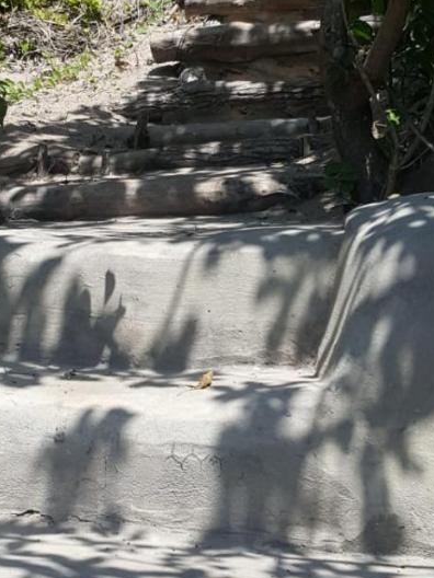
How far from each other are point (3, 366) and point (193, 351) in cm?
67

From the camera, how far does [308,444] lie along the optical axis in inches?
147

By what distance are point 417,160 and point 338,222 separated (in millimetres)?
410

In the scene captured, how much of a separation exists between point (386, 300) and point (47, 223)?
2235mm

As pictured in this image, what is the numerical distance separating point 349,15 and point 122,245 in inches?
55.0

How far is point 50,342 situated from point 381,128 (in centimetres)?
152

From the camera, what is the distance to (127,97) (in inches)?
301

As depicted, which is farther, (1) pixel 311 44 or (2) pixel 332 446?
(1) pixel 311 44

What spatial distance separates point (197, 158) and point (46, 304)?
167cm

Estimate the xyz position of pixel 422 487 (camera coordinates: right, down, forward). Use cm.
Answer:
(59, 57, 367)

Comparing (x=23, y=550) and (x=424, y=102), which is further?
(x=424, y=102)

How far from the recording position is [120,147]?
649 centimetres

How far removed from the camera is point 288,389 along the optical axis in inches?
154

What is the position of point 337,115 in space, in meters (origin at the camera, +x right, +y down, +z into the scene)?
(0.49, -0.72, 5.19)

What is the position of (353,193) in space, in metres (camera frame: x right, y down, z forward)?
(0.56, -0.39, 5.17)

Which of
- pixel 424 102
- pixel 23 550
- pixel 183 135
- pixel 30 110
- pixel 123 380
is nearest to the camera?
pixel 23 550

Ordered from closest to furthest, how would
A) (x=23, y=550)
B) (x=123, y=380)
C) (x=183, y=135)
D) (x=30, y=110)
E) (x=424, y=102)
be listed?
1. (x=23, y=550)
2. (x=123, y=380)
3. (x=424, y=102)
4. (x=183, y=135)
5. (x=30, y=110)

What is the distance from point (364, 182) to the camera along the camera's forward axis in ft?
16.8

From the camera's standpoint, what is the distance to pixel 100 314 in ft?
15.1

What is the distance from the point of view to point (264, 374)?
14.3ft

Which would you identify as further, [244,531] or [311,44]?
[311,44]

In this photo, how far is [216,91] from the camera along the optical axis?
6.66 metres

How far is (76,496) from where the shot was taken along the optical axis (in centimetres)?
385
